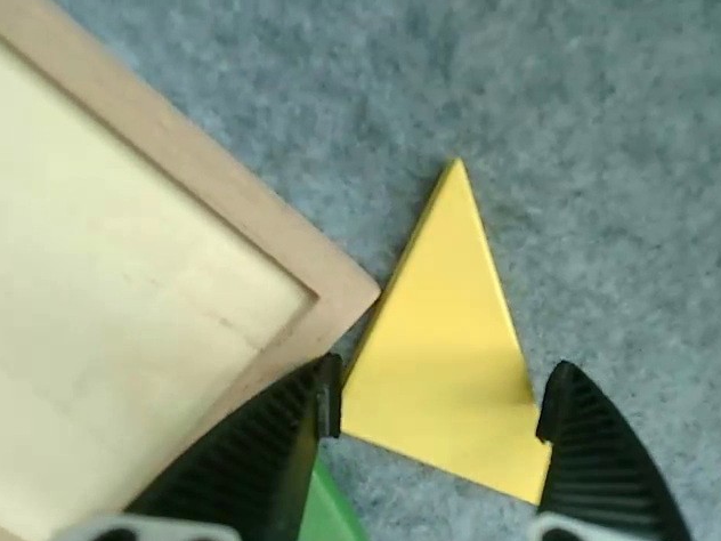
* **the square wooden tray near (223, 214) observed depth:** 11 cm
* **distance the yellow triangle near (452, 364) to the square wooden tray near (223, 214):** 6 cm
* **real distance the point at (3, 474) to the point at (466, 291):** 12 cm
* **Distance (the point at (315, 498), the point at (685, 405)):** 10 cm
